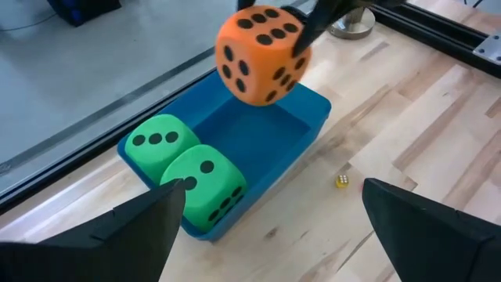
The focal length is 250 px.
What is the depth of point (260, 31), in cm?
24.9
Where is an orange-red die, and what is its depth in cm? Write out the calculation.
Location: (260, 70)
Edge pixels: (224, 25), (296, 81)
Size in the image = √((296 − 224)² + (81 − 25)²) = 91 px
Actual size ≈ 9.6 cm
Depth = focal length × actual size ÷ size in the image = 250 × 9.6 ÷ 91 = 26.4 cm
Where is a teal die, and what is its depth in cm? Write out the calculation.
Location: (162, 137)
Edge pixels: (138, 165), (182, 121)
Size in the image = √((182 − 138)² + (165 − 121)²) = 62 px
Actual size ≈ 7.7 cm
Depth = focal length × actual size ÷ size in the image = 250 × 7.7 ÷ 62 = 31.0 cm
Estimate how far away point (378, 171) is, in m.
0.366
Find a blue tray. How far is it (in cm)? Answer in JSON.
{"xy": [261, 135], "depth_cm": 41.3}
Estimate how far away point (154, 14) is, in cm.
224.9
